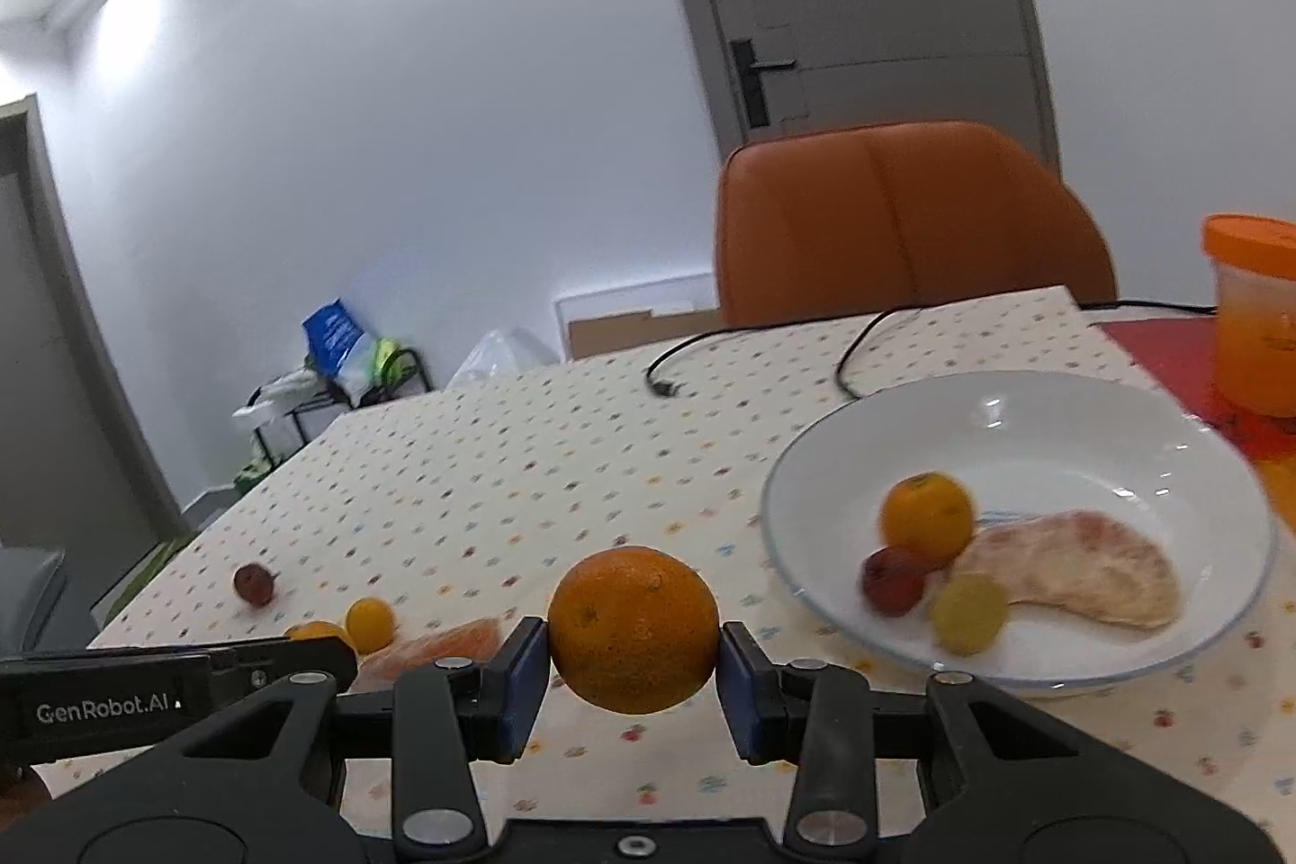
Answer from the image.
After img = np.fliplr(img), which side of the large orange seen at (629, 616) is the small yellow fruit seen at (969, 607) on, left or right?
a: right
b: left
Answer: b
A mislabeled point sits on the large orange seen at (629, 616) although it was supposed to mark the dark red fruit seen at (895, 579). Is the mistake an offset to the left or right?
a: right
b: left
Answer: b
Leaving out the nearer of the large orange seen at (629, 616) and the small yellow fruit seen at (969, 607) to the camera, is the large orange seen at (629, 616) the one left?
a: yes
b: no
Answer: b
